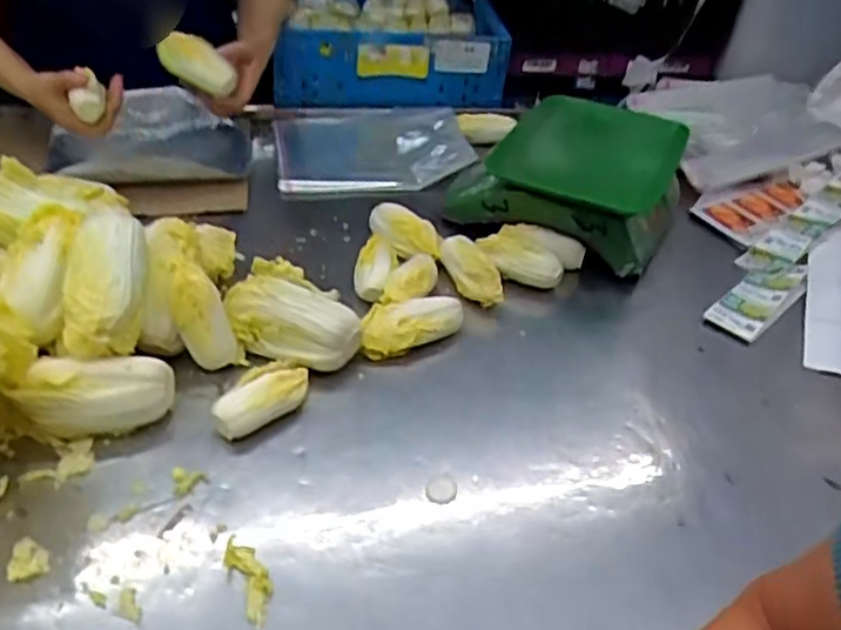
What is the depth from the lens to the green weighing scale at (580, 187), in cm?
101.3
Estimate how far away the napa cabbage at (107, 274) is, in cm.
73.2
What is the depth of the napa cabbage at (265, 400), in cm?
73.7
